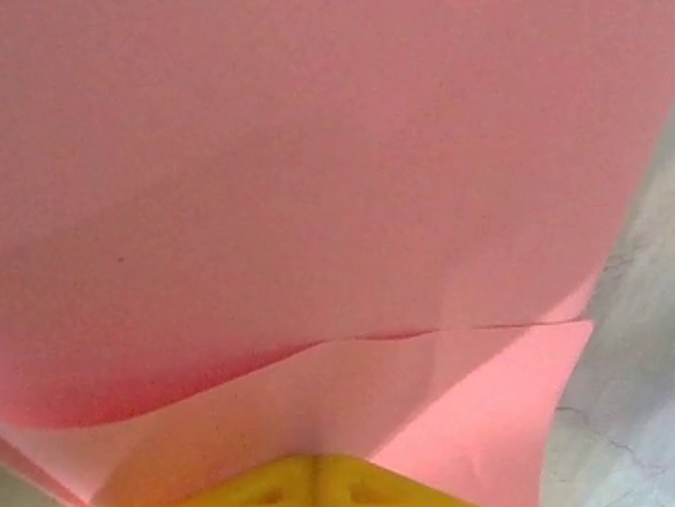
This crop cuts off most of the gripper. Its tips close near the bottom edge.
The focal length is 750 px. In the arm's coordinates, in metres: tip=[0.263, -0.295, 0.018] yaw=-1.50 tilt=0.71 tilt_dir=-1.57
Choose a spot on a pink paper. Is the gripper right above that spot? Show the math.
Pink paper: pixel (306, 46)
Going straight down, the gripper lands at: (301, 486)
Offset right in the picture ≈ 0.000 m
Offset up in the picture ≈ 0.057 m
Picture right, in the arm's axes = (cos(yaw), sin(yaw)) = (cos(-1.50), sin(-1.50)) = (0.071, -0.997)
Picture up, in the arm's axes = (-sin(yaw), cos(yaw)) = (0.997, 0.071)
Move = offset right · picture right + offset up · picture up = 0.000 · (0.071, -0.997) + 0.057 · (0.997, 0.071) = (0.057, 0.004) m
Goal = tip + move = (0.263, -0.295) + (0.057, 0.004) = (0.320, -0.291) m
Distance to move = √(0.057² + 0.004²) = 0.057 m
Lined up (within 0.02 m)? 0.057 ≥ 0.02, so no
